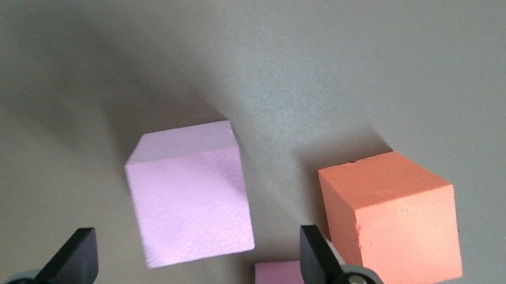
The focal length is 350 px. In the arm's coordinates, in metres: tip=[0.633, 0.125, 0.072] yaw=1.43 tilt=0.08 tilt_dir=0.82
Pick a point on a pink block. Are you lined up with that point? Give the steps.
Pink block: pixel (185, 175)
Spot straight below the gripper: (199, 217)
Offset right in the image ≈ -0.006 m
Offset up in the image ≈ 0.022 m
Image right, in the arm's axes = (cos(yaw), sin(yaw)) = (cos(1.43), sin(1.43)) = (0.140, 0.990)
Image up, in the arm's axes = (-sin(yaw), cos(yaw)) = (-0.990, 0.140)
Move = offset right × image right + offset up × image up = -0.006 × (0.140, 0.990) + 0.022 × (-0.990, 0.140) = (-0.023, -0.003) m
Goal = tip + move = (0.633, 0.125) + (-0.023, -0.003) = (0.610, 0.122) m
Distance to move = √((-0.023)² + (-0.003)²) = 0.023 m
Lined up (within 0.02 m)? 0.023 ≥ 0.02, so no
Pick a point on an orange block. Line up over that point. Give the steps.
Orange block: pixel (390, 209)
Spot straight below the gripper: (199, 217)
Offset right in the image ≈ 0.107 m
Offset up in the image ≈ -0.004 m
Image right, in the arm's axes = (cos(yaw), sin(yaw)) = (cos(1.43), sin(1.43)) = (0.140, 0.990)
Image up, in the arm's axes = (-sin(yaw), cos(yaw)) = (-0.990, 0.140)
Move = offset right × image right + offset up × image up = 0.107 × (0.140, 0.990) + (-0.004) × (-0.990, 0.140) = (0.019, 0.105) m
Goal = tip + move = (0.633, 0.125) + (0.019, 0.105) = (0.652, 0.230) m
Distance to move = √(0.019² + 0.105²) = 0.107 m
Already lined up (within 0.02 m)? 0.107 ≥ 0.02, so no
